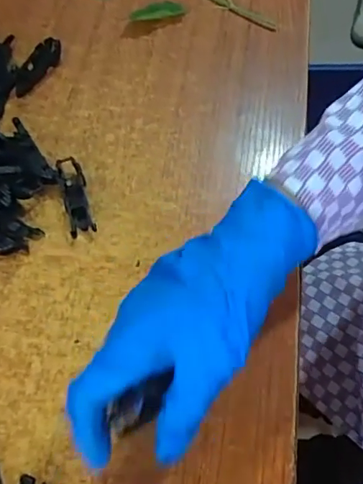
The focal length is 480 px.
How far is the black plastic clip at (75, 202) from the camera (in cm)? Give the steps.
Edges: (66, 157), (83, 233)
True size: about 6.5 cm
Apparent size = sqrt((83 - 66)^2 + (233 - 157)^2) = 78 px
Depth = focal length * true size / apparent size = 480 * 6.5 / 78 = 40.0 cm
